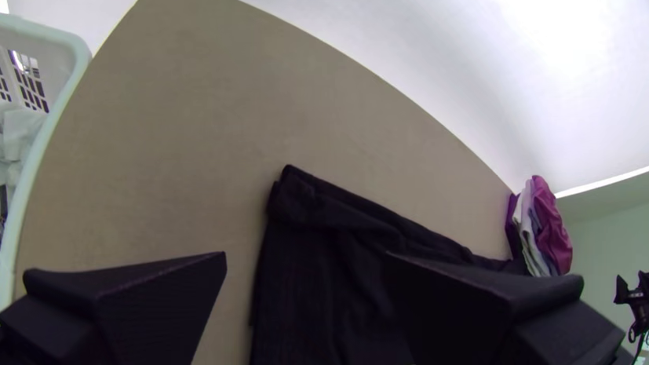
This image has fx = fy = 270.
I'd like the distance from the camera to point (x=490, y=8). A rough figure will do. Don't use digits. Twenty-eight centimetres
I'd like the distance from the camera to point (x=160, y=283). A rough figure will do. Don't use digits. Six centimetres
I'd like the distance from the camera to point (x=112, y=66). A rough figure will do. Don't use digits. Seventeen centimetres
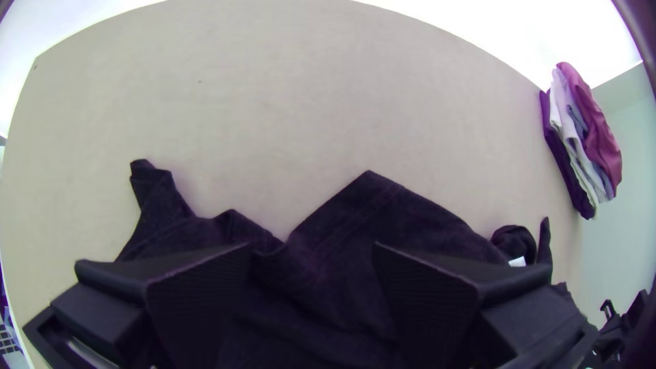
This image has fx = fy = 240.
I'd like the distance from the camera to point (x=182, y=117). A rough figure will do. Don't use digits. Fourteen centimetres
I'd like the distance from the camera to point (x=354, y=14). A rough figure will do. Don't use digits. Twenty centimetres
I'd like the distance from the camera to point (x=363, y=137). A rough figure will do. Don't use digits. Seventeen centimetres
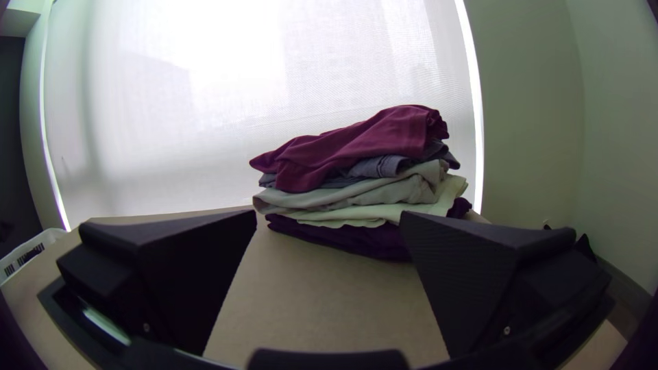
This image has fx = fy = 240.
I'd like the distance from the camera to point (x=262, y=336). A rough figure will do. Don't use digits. Eighteen centimetres
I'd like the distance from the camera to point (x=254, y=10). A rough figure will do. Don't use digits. Fifty-three centimetres
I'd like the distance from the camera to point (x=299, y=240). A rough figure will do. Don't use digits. Thirty-seven centimetres
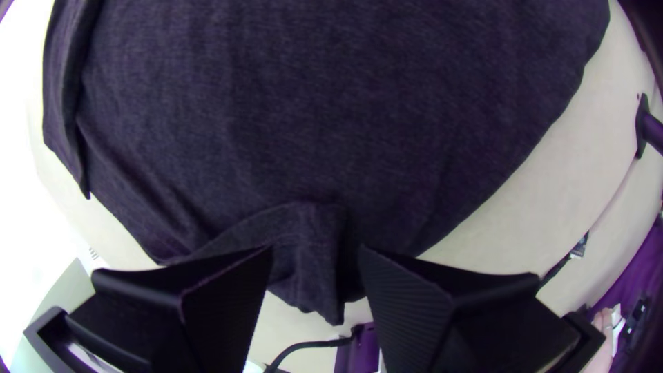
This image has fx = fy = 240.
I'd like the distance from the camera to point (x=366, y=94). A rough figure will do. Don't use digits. Nine centimetres
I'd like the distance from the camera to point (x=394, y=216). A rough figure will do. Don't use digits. Twelve centimetres
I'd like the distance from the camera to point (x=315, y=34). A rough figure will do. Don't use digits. Eight centimetres
